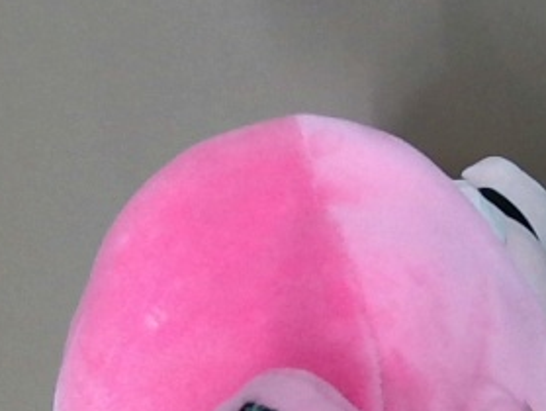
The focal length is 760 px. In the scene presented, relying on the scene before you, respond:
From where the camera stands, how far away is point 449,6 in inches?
19.43

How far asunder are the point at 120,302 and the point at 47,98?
1.288 ft

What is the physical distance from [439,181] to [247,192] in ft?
0.147

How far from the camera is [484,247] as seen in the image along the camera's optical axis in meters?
0.171

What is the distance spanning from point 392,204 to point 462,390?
0.043m

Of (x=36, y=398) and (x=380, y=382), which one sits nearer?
(x=380, y=382)

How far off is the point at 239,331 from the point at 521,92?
0.405 metres

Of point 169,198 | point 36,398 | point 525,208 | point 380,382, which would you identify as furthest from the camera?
point 36,398

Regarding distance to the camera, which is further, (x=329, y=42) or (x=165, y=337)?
(x=329, y=42)

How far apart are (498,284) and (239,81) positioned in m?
0.370

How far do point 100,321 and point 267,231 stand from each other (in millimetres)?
42

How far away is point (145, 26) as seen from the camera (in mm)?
512

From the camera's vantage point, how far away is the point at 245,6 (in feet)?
1.650

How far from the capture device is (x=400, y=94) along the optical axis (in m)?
0.514

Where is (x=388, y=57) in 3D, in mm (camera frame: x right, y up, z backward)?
(77, 97, -507)

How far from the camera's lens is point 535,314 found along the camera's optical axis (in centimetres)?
17.7

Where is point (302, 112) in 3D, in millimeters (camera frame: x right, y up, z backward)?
(21, 62, -522)

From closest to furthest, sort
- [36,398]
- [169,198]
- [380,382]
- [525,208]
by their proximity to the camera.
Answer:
[380,382] < [169,198] < [525,208] < [36,398]

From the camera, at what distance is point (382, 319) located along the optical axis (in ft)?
0.509

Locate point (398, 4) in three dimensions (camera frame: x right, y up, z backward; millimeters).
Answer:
(82, 129, -495)

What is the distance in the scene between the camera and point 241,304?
160 mm

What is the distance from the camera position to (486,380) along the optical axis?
161mm
